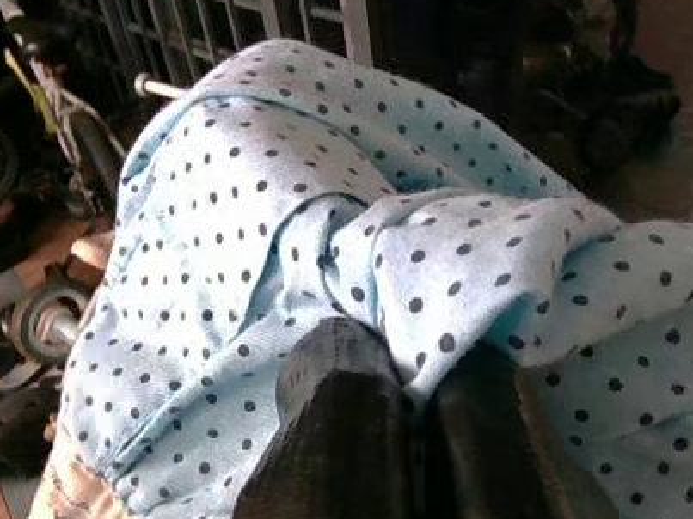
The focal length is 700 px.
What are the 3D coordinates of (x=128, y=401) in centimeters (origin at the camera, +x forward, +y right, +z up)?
(13.6, -4.3, -2.8)

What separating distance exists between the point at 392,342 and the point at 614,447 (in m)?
0.042

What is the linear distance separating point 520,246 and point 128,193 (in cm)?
11.5

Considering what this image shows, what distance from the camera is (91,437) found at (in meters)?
0.135

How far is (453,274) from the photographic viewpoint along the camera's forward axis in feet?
0.263

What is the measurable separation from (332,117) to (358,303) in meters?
0.067

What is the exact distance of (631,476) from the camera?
0.324 feet

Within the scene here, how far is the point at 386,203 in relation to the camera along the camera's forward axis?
0.102 meters

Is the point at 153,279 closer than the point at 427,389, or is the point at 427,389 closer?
the point at 427,389

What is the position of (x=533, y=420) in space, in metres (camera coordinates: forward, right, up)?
(0.066, 0.018, -0.015)

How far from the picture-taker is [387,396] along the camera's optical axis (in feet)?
0.220

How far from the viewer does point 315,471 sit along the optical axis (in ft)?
0.201

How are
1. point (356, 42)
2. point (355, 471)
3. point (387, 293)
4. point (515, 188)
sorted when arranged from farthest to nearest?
point (356, 42)
point (515, 188)
point (387, 293)
point (355, 471)

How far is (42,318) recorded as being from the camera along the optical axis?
127.5cm

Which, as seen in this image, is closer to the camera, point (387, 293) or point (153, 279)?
point (387, 293)

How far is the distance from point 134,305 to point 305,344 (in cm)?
8.0

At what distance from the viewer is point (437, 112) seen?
17.6 centimetres

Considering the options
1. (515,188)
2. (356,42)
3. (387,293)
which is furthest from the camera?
(356,42)

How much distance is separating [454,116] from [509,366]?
0.115m

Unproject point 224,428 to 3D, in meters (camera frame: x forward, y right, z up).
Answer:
(0.123, -0.022, -0.030)

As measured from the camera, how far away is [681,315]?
10.3 cm

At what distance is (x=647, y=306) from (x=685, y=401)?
0.67 inches

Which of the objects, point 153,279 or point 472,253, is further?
point 153,279
